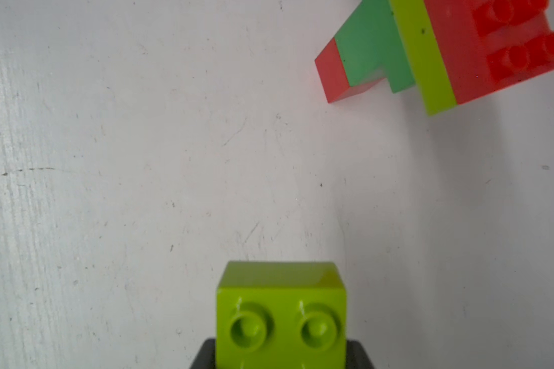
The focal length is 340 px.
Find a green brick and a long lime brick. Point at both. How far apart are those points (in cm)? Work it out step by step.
Green brick: at (282, 302), depth ≈ 8.2 cm
Long lime brick: at (416, 30), depth ≈ 14.6 cm
Offset across the image ≈ 10.3 cm
Depth offset = 14.6 − 8.2 = 6.4 cm
Distance = √(offset across the image² + depth offset²) = √(10.3² + 6.4²) = 12.1 cm
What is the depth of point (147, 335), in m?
0.210
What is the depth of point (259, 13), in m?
0.243
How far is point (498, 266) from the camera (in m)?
0.274
